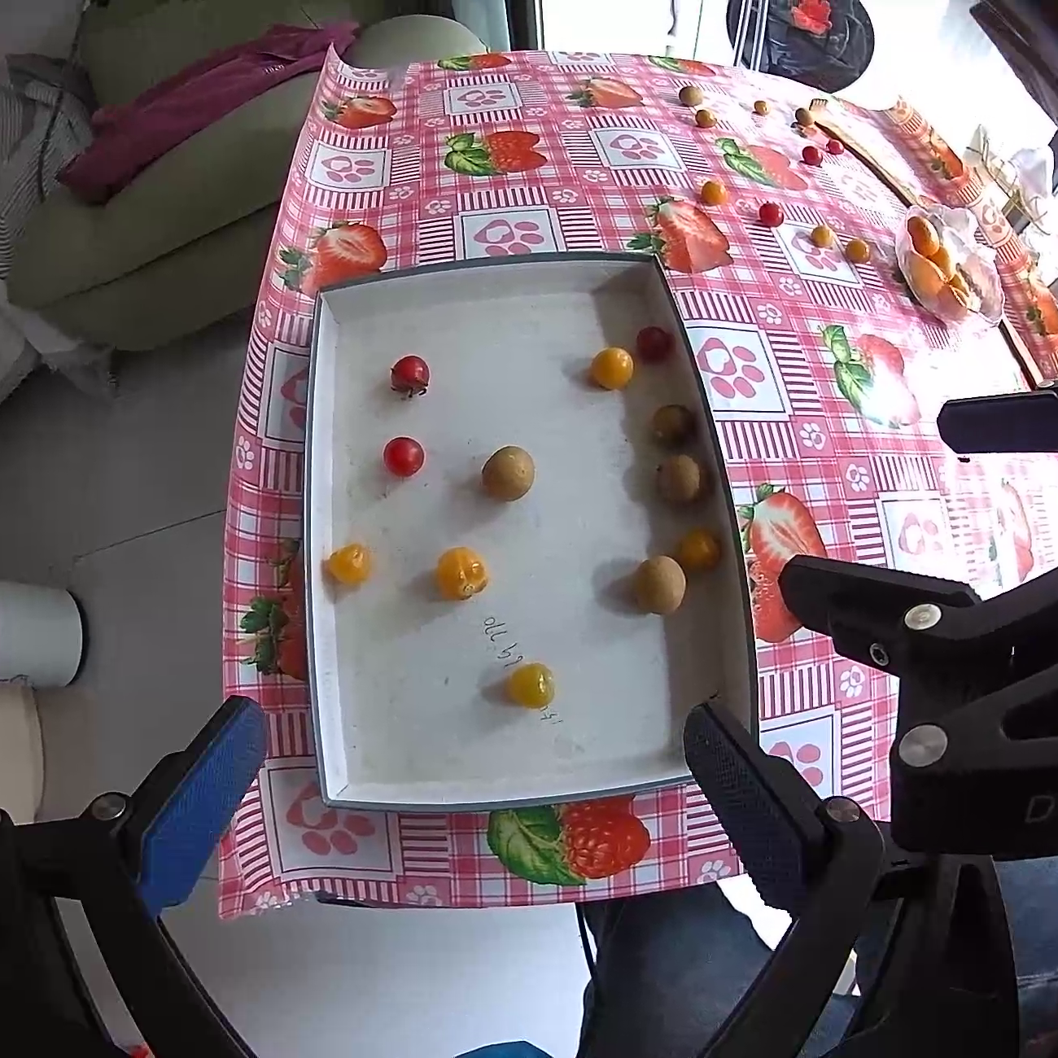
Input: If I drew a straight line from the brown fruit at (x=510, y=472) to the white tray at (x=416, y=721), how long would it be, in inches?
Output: around 5 in
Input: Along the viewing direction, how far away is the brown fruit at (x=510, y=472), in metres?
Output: around 0.24 m
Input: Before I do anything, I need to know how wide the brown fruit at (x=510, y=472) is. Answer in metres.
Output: around 0.03 m
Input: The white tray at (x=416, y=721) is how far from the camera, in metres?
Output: around 0.25 m
